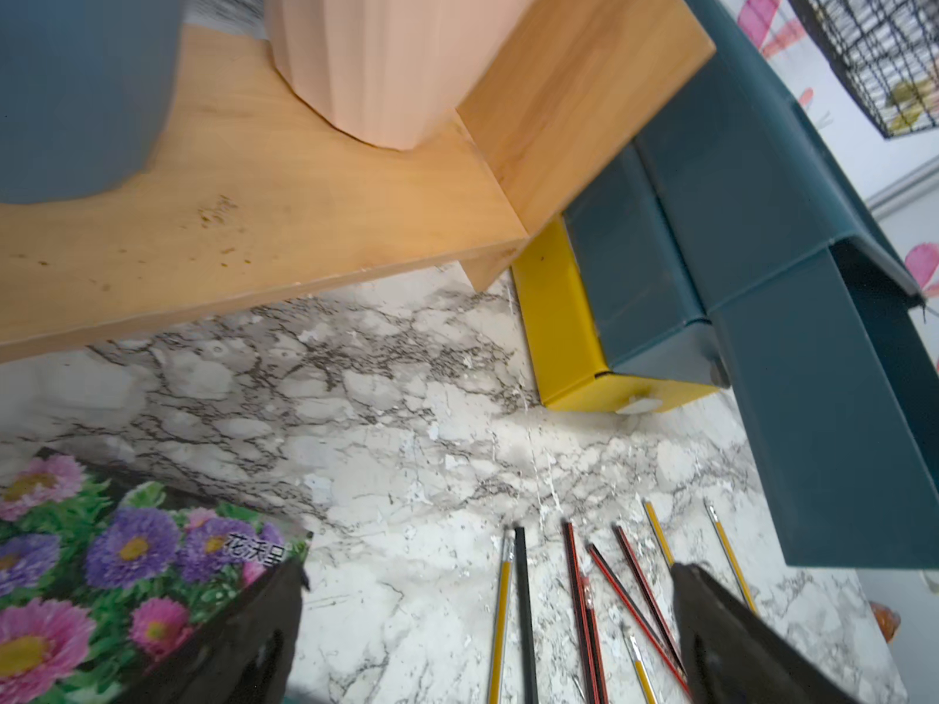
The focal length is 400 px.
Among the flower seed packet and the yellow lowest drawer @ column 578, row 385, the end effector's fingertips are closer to the flower seed packet.
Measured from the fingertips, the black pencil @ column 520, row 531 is nineteen centimetres away.
